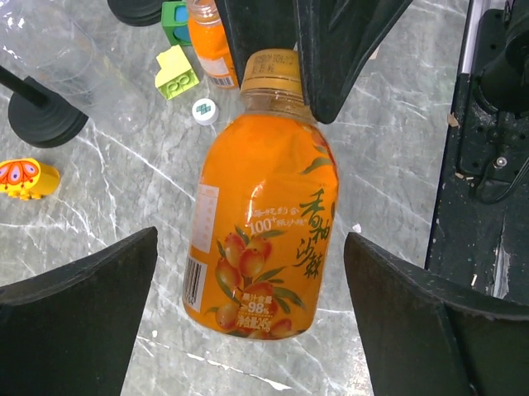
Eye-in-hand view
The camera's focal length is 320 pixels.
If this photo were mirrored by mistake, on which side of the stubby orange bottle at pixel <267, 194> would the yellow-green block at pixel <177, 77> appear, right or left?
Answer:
right
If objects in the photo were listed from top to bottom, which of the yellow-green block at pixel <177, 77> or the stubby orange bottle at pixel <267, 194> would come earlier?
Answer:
the yellow-green block
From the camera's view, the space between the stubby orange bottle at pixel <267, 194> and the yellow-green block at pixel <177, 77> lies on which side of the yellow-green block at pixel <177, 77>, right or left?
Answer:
right
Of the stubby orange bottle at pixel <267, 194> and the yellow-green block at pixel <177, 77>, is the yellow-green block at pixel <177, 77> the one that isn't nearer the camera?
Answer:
yes
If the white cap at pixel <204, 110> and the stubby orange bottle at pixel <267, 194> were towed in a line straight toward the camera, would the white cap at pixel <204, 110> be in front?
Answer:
no
